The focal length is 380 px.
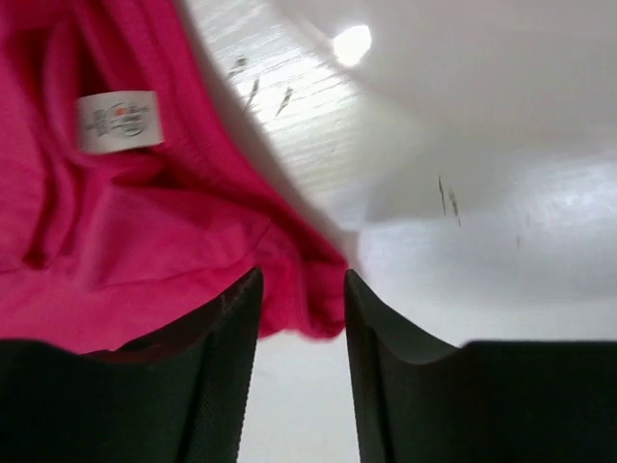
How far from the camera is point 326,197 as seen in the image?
168mm

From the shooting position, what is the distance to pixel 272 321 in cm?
19.4

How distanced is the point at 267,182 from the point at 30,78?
0.107 m

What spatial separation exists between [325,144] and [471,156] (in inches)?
2.26

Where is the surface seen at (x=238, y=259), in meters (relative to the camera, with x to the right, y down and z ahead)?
(-0.037, 0.015, 0.178)

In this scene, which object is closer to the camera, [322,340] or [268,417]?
[322,340]

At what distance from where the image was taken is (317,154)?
0.160 metres

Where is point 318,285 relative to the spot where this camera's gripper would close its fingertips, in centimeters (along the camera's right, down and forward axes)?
(0.7, 0.8, 3.2)

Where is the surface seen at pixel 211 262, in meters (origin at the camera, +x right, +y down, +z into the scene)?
(-0.051, 0.017, 0.183)

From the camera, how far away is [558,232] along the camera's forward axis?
147 mm

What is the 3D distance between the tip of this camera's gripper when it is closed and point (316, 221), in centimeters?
3.5

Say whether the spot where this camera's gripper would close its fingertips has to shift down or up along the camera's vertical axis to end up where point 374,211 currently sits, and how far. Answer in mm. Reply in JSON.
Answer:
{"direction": "up", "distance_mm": 26}

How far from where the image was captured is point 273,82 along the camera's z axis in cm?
15.0

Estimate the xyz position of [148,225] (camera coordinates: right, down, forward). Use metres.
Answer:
(-0.079, -0.002, 0.177)

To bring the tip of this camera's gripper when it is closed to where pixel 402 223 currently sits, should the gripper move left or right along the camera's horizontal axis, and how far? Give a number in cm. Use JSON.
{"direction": "right", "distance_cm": 4.3}

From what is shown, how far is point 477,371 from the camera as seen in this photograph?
0.033 m

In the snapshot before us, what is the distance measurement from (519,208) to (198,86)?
0.455 ft

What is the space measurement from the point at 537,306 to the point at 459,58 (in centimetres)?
11.0

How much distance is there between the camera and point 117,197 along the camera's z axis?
169mm

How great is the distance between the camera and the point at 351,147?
0.154m

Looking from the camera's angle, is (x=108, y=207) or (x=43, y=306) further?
(x=43, y=306)

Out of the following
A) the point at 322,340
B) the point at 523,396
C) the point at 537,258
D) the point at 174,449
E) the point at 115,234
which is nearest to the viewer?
the point at 523,396

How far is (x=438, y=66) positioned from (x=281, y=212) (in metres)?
0.087

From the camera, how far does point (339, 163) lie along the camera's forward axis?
0.159 meters

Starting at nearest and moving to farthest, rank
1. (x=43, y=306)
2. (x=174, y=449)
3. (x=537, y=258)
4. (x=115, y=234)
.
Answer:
(x=174, y=449)
(x=537, y=258)
(x=115, y=234)
(x=43, y=306)

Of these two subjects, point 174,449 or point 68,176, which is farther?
point 68,176

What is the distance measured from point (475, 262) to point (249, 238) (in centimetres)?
10.0
